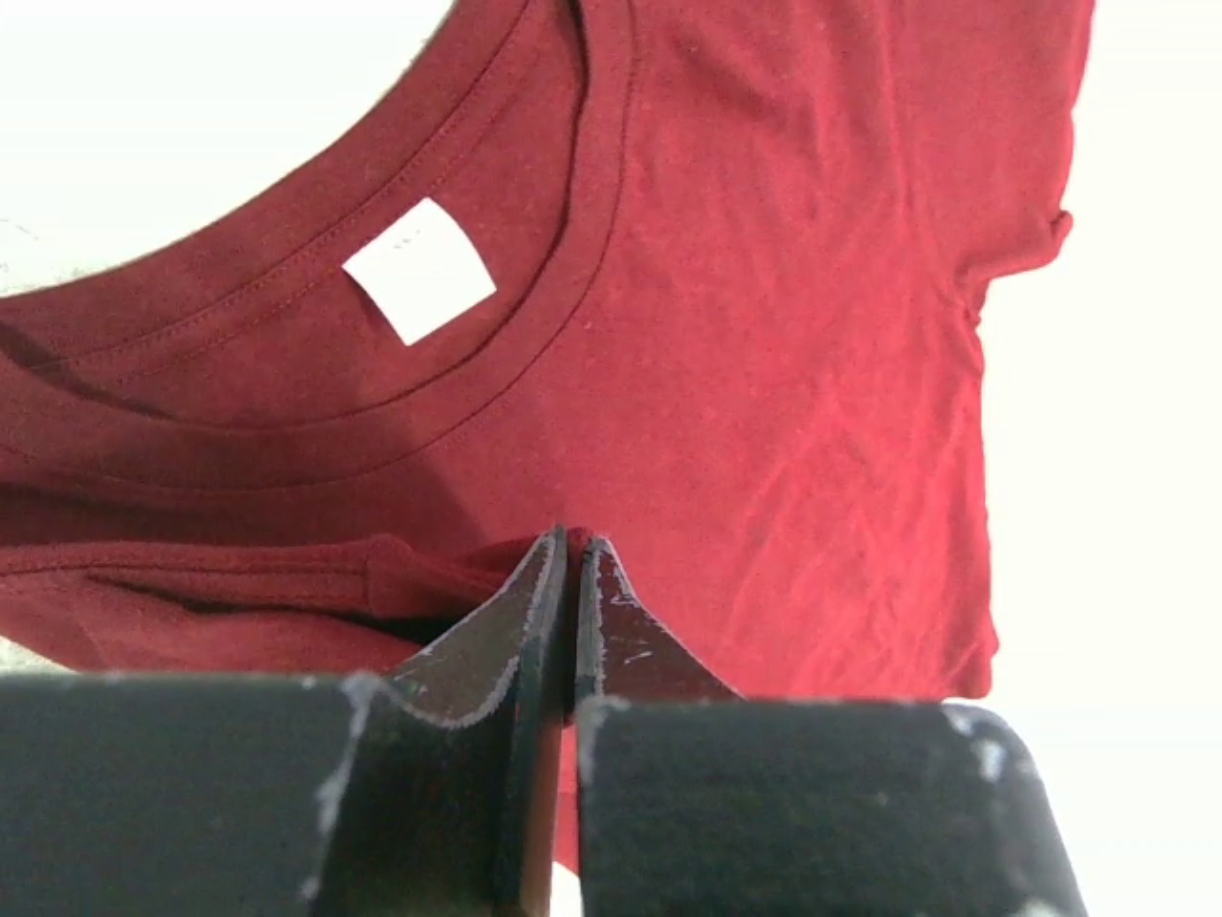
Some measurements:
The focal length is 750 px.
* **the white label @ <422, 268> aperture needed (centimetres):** 3.3
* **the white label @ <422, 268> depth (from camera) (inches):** 8.3
